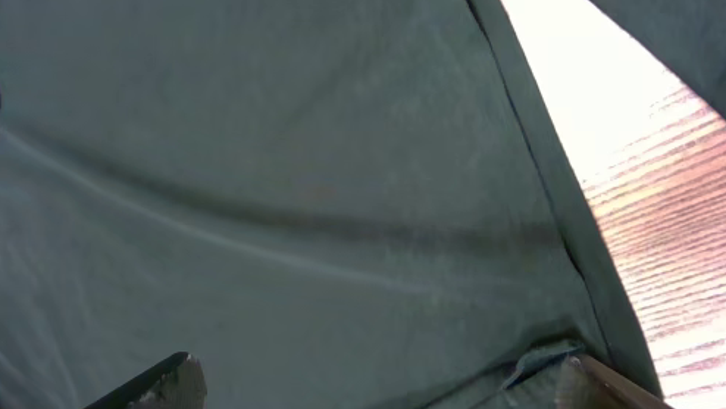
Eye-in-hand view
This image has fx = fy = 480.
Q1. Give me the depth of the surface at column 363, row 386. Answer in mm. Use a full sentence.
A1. Measured from the camera, the surface at column 363, row 386 is 277 millimeters away.

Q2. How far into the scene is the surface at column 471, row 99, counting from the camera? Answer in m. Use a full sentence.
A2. From the lens, the surface at column 471, row 99 is about 0.216 meters away.

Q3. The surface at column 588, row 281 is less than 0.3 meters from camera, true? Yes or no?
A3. Yes.

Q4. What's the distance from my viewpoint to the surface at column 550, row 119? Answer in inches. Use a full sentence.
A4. From the viewpoint of this photo, the surface at column 550, row 119 is 7.9 inches away.

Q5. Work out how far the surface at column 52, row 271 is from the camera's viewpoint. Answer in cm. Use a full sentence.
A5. The surface at column 52, row 271 has a depth from the camera of 40.4 centimeters.

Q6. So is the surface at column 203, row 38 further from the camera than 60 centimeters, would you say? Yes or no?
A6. No.

